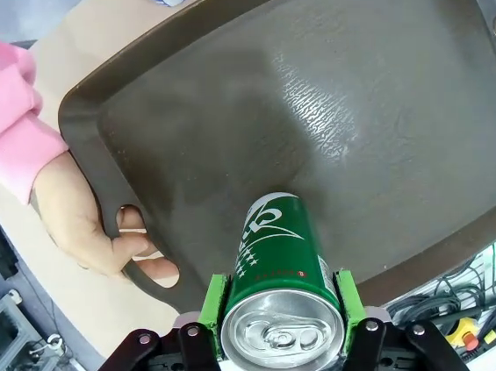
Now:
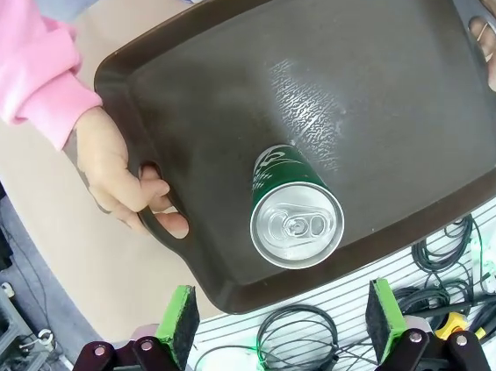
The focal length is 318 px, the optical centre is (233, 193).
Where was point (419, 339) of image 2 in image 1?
on the gripper
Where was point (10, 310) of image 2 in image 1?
[18, 317]
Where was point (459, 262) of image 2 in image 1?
[471, 267]
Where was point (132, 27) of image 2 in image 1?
[109, 38]
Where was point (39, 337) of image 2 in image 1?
[48, 342]
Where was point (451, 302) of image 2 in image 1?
[462, 307]
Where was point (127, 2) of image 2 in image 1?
[103, 10]
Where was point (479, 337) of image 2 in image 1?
[490, 340]
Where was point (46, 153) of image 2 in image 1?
hidden
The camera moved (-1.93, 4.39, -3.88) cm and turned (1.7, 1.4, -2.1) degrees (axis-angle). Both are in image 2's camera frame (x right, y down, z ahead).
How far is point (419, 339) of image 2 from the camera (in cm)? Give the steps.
In image 1: it moves with the camera, so can't triangulate
Estimated depth ≈ 8.2 cm
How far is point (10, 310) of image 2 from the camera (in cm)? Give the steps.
In image 1: (18, 317)
Lens distortion: too large to triangulate
Estimated depth ≈ 166.8 cm
